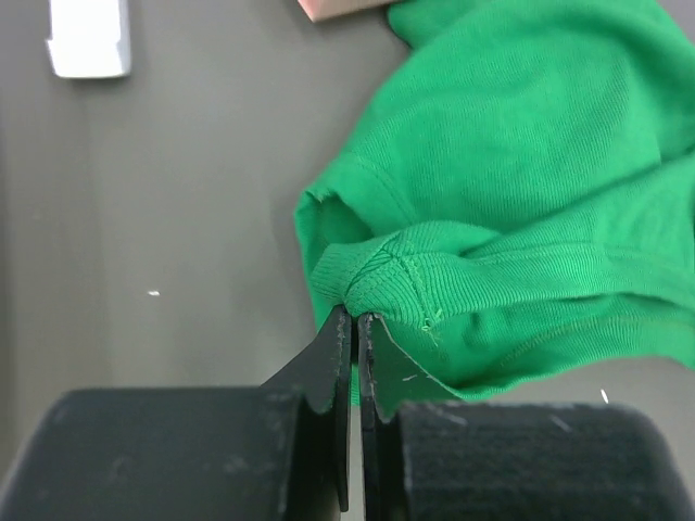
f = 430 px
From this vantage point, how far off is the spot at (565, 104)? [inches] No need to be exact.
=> 8 inches.
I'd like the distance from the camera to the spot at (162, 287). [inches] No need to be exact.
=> 8 inches.
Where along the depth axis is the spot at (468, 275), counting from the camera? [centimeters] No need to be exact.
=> 15 centimeters.
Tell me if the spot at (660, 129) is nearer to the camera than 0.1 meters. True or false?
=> False.
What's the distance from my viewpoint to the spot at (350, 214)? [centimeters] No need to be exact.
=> 21 centimeters.
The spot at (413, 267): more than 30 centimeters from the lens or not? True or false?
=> False.
